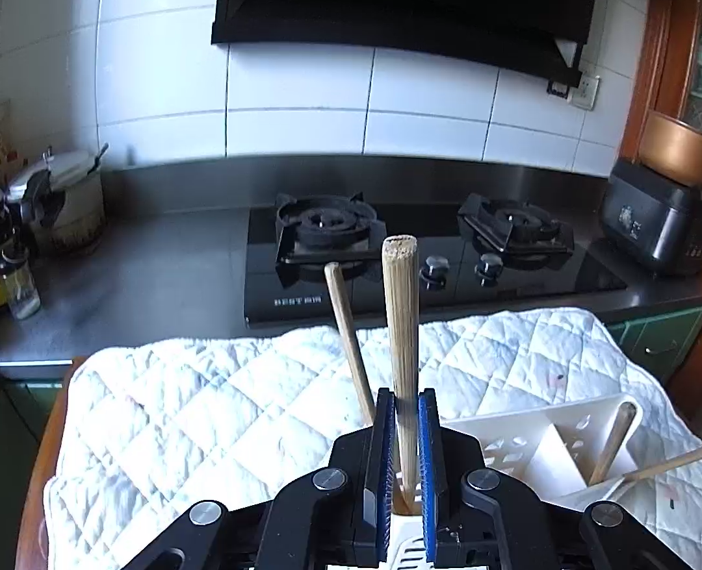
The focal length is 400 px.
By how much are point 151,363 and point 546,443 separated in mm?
420

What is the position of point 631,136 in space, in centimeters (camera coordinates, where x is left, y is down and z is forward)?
(-86.7, -48.9, 98.0)

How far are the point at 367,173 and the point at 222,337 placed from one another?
1.893 feet

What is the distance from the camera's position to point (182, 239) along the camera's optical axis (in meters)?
0.755

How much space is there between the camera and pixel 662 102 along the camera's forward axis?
85.0 cm

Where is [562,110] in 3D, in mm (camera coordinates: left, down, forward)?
(-580, -508, 944)

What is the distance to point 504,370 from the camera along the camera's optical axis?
0.451 metres

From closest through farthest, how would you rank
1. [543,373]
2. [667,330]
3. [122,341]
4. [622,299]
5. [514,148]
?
1. [543,373]
2. [122,341]
3. [622,299]
4. [667,330]
5. [514,148]

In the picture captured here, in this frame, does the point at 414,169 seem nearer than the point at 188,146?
No

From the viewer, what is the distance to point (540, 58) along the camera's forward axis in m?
0.795

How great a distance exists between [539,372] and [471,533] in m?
0.443

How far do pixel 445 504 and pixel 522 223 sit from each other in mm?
834

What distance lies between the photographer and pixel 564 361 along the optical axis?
0.465 m

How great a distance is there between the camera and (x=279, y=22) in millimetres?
680

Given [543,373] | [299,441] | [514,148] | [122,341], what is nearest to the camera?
[299,441]

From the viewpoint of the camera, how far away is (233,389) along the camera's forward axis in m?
0.410

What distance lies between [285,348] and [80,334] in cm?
33.1

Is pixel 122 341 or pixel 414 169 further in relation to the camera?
pixel 414 169

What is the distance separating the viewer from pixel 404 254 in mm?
90

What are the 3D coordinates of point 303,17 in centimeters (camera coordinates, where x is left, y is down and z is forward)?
(11.7, -54.4, 68.4)

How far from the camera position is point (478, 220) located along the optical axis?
848mm

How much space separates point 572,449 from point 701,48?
49.96 inches
